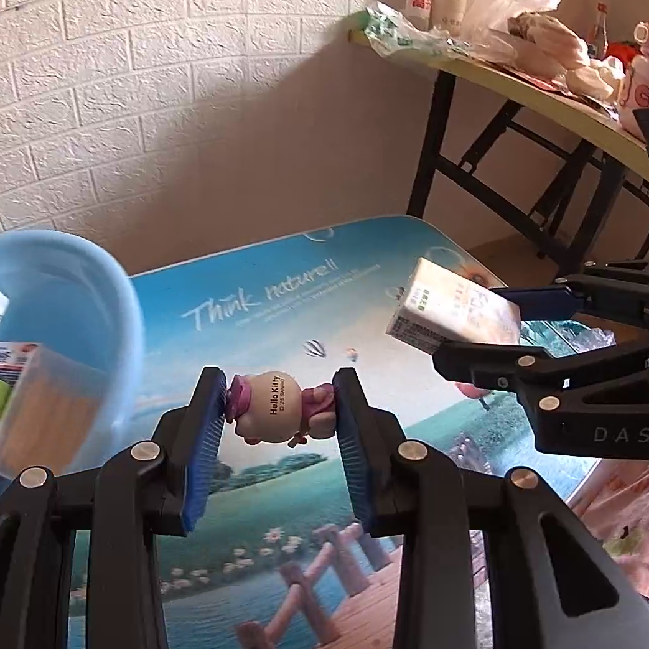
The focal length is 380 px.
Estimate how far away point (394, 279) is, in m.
0.36
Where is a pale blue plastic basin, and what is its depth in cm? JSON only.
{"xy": [74, 300], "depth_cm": 24.0}
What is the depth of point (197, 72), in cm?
56.3
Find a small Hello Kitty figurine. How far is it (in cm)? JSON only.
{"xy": [267, 407], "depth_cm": 10.8}
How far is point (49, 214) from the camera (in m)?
0.61
